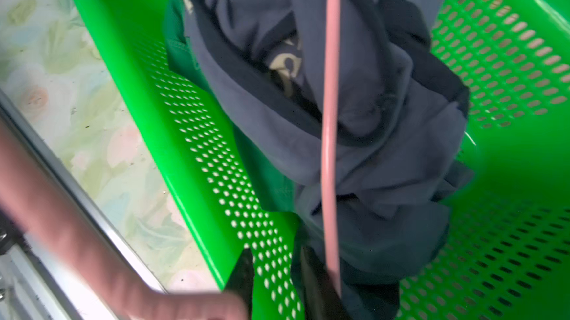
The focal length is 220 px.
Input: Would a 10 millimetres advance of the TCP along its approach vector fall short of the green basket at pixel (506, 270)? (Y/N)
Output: Y
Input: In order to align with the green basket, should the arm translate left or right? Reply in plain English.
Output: Going by the photo, right.
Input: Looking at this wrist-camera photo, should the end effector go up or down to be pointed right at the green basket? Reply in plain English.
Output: Shift down, then it points at the green basket.
